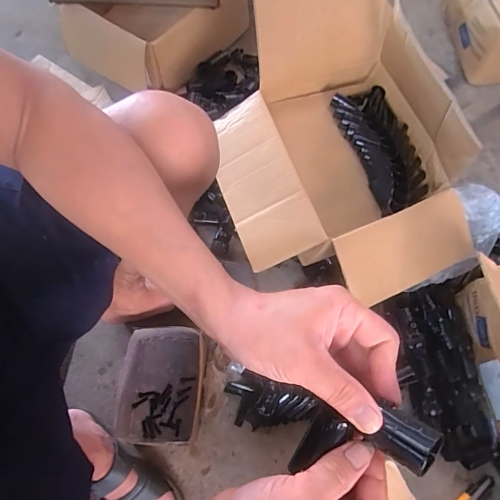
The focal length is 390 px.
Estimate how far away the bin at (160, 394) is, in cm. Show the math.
Endpoints: (161, 327), (161, 445)
Actual size ≈ 21.7 cm
Size in pixels = 445 - 327 = 118 px
Depth = focal length · actual size / size in pixels = 390 · 21.7 / 118 = 71.7 cm
